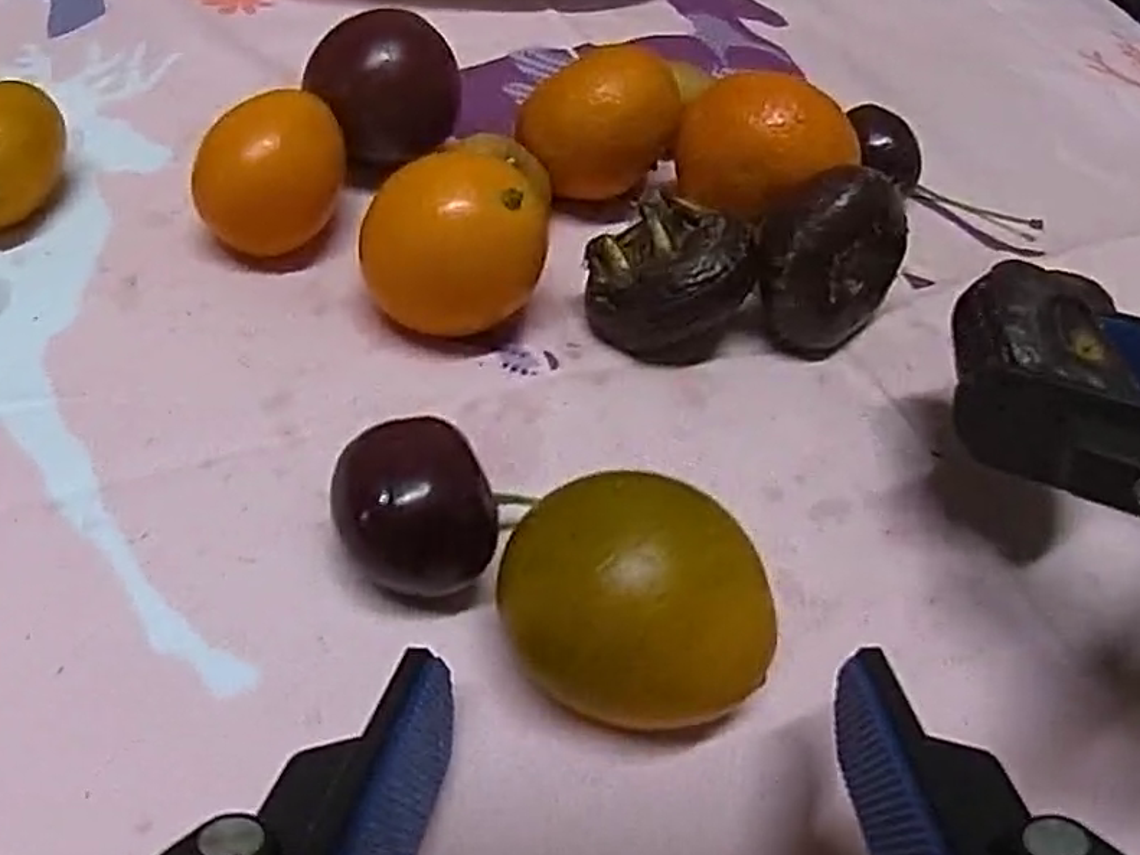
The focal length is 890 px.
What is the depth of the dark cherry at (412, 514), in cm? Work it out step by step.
Physical span ≈ 2.5 cm
Endpoints: (360, 569), (473, 451)
Span in the image = sqrt((473 - 360)^2 + (569 - 451)^2) = 163 px
Depth = focal length * physical span / span in the image = 890 * 2.5 / 163 = 13.7 cm
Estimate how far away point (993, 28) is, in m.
0.37
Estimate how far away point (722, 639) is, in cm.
11.7
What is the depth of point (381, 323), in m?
0.18
